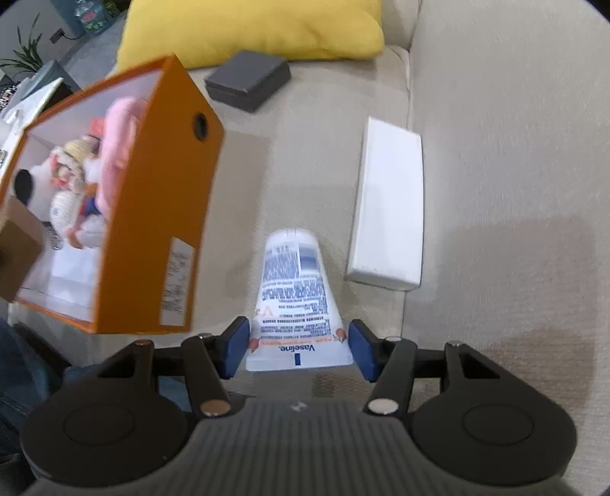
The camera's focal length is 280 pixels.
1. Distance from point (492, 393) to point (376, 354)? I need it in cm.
4.4 centimeters
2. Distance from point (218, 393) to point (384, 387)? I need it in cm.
4.1 centimeters
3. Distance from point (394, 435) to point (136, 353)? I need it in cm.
7.3 centimeters
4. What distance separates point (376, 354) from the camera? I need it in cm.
9.2 centimeters
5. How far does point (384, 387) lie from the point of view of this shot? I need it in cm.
6.5 centimeters
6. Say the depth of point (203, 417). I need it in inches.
2.0 inches
